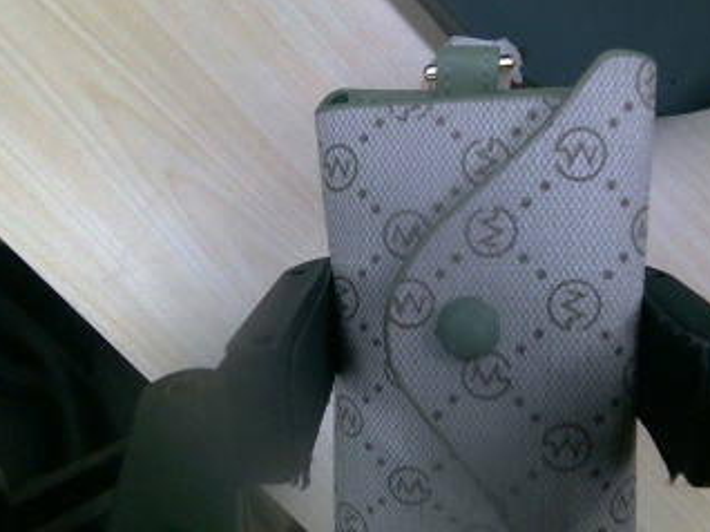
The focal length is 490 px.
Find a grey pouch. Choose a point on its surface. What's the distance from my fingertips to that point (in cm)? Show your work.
Where the fingertips would meet: at (466, 291), depth ≈ 11.2 cm
Grey pouch: at (492, 320), depth ≈ 7.8 cm
Ahead = object depth - fingertip depth = 7.8 - 11.2 = -3.4 cm
Right of the fingertips ≈ 0.1 cm
Down from the fingertips ≈ 0.3 cm
Distance = √(ahead² + right² + down²) = √((-3.4)² + 0.1² + 0.3²) = 3.4 cm
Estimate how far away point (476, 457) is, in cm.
8.3
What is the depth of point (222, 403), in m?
0.063
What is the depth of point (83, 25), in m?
0.177
